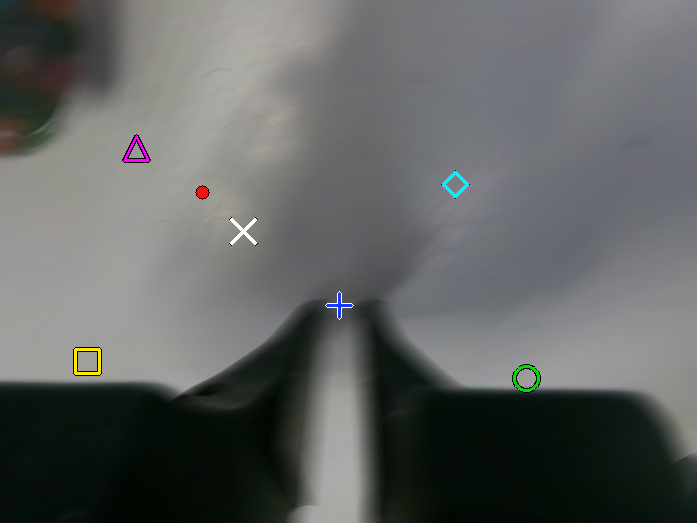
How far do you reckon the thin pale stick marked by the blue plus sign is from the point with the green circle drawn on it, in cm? 7.7
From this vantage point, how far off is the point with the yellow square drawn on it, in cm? 16.4
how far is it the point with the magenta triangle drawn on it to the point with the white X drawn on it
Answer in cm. 3.7
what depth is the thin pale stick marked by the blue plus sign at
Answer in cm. 14.5
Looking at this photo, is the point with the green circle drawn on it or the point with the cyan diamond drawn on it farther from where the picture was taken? point with the green circle drawn on it
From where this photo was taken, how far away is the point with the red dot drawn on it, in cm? 12.5
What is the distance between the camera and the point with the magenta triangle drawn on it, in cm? 11.8
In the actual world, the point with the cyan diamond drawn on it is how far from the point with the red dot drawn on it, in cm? 7.3
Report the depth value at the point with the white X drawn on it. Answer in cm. 13.1
